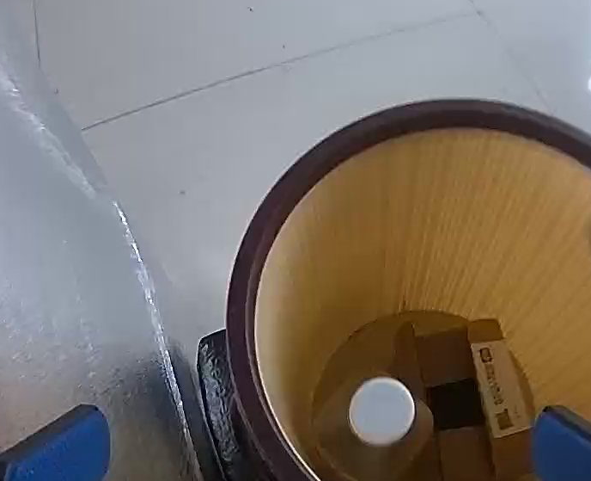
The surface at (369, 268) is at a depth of 0.46 meters.
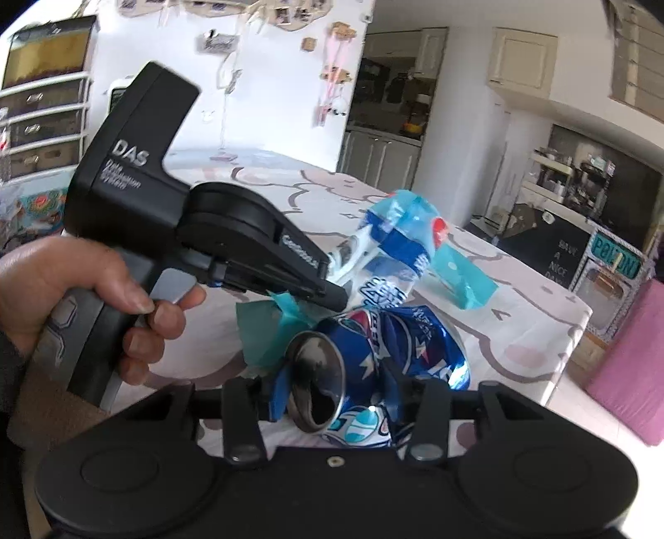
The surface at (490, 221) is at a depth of 2.27 meters.
